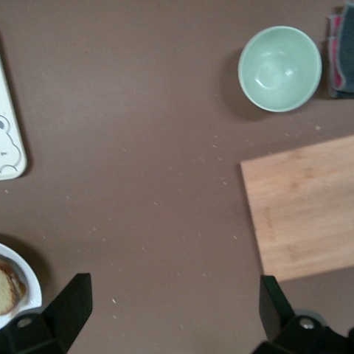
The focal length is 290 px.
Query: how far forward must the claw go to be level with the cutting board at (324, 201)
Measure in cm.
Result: about 33.6 cm
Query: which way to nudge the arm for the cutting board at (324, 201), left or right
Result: right
